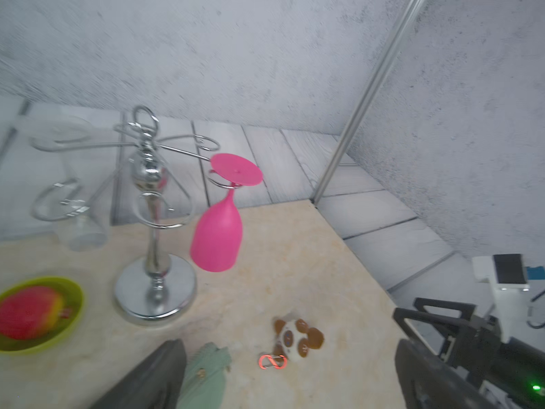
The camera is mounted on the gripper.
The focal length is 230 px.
Taking the white-and-brown plush decoration as reference, the chrome stand seen at (156, 283) appears on the left side in the photo.
Since the white-and-brown plush decoration won't move, the soft sage-green ribbed fabric pouch must go to the right in the image to meet it.
In image terms, the vertical direction the chrome stand seen at (156, 283) must move to reach the soft sage-green ribbed fabric pouch is down.
